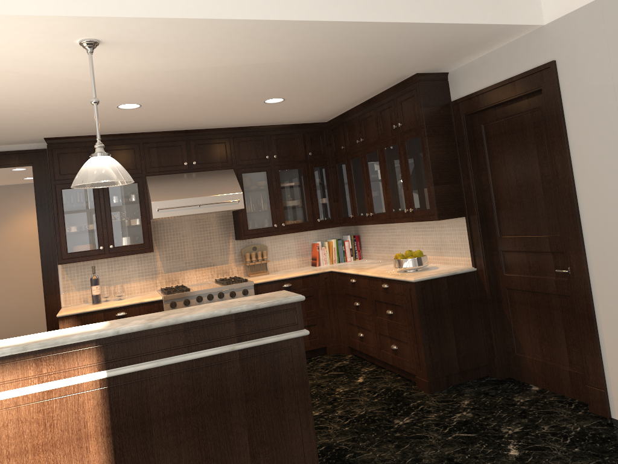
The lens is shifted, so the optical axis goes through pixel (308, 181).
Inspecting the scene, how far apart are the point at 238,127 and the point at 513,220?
312cm

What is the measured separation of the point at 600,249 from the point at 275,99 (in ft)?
9.36

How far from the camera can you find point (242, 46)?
3272mm

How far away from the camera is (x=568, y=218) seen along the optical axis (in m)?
3.55

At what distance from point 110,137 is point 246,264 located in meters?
2.00

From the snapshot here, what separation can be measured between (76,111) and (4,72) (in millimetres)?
1164

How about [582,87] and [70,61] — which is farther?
[582,87]

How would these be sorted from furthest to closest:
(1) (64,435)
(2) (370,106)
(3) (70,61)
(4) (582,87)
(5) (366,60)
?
1. (2) (370,106)
2. (5) (366,60)
3. (4) (582,87)
4. (3) (70,61)
5. (1) (64,435)

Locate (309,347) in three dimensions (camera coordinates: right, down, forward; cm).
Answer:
(1, 177, 568)

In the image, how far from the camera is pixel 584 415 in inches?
137

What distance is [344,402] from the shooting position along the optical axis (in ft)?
14.0

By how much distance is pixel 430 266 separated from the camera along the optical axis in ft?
16.1

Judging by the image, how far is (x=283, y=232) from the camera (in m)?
6.03

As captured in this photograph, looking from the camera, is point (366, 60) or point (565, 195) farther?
point (366, 60)

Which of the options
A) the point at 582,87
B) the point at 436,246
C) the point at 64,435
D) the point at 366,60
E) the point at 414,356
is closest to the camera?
the point at 64,435

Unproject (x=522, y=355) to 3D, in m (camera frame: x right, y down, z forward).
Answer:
(1.69, 1.37, 4.21)

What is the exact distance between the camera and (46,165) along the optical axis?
5.50 meters

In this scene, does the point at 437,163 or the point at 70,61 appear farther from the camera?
the point at 437,163

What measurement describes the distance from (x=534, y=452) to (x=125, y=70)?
11.2ft

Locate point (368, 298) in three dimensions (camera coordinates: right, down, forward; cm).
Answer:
(57, 111, 509)

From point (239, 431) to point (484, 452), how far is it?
1497 millimetres

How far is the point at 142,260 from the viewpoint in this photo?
5.74 m

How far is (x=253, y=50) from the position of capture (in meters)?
3.38
